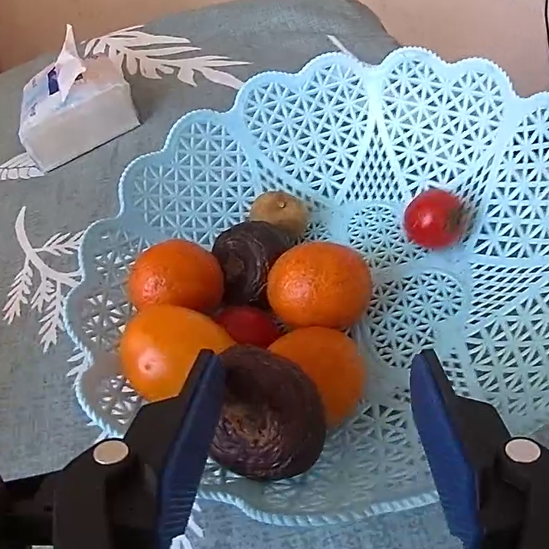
Prompt: Which lies at the greater depth: the dark fruit @ (271,425) or the red tomato @ (436,214)?
Response: The red tomato.

Prompt: teleop here, will the red tomato @ (436,214) fit between the pads at 5 cm open?
Response: Yes.

Prompt: the depth at the light blue lattice basket?
Response: 16.3 cm.

